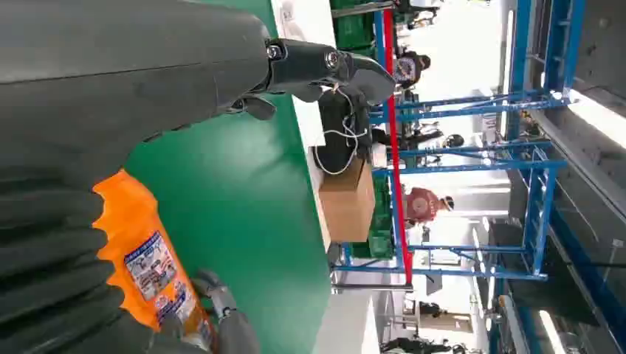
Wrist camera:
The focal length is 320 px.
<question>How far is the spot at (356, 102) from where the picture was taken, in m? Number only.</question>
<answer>0.923</answer>
